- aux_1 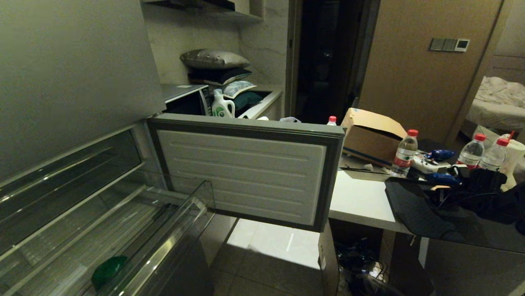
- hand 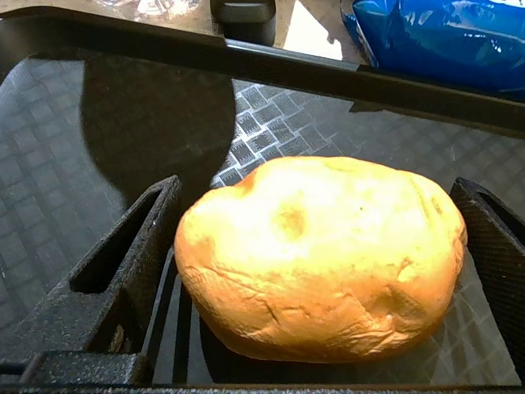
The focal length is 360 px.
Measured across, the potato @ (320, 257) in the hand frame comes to 75 millimeters.
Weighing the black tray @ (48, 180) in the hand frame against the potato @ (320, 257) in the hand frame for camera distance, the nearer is the potato.
